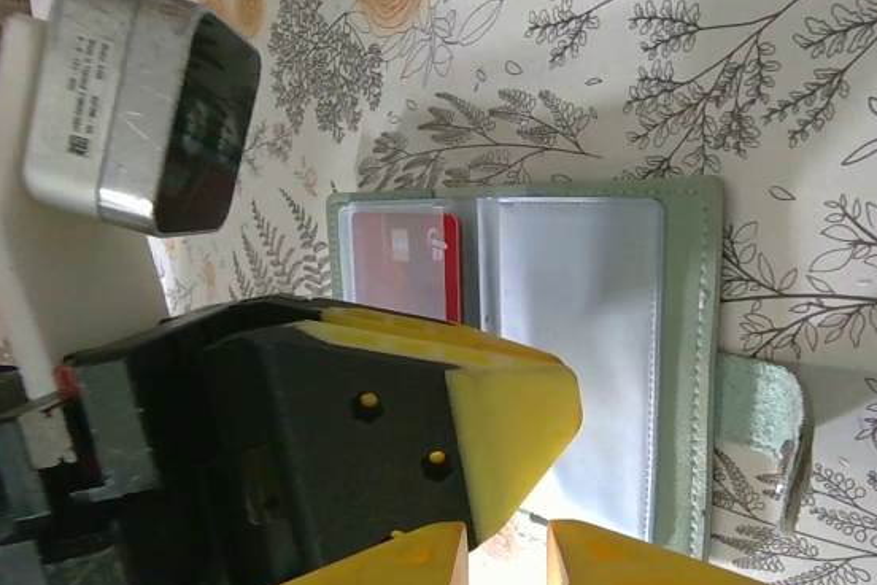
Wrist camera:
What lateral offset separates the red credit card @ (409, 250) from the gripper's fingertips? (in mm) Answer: left: 31 mm
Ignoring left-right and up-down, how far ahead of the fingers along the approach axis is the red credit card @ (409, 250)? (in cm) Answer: 12.9 cm
